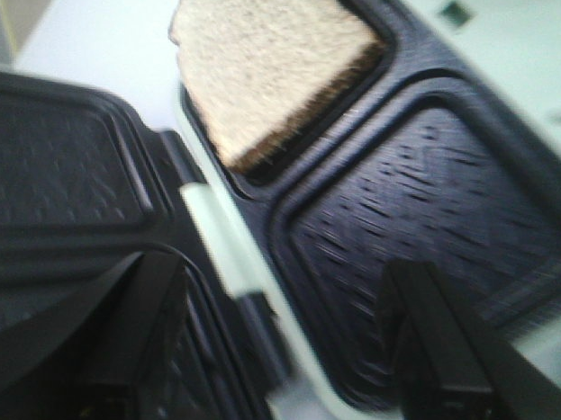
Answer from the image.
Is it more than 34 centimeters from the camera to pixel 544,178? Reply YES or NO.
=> NO.
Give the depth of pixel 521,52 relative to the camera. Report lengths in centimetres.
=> Around 18 centimeters.
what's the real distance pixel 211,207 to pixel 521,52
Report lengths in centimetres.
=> They're about 18 centimeters apart.
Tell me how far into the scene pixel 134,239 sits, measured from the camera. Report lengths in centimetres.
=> I'd say 24 centimeters.
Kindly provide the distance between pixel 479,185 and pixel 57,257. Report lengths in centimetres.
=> I get 20 centimeters.
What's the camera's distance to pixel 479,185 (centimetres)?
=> Approximately 19 centimeters.
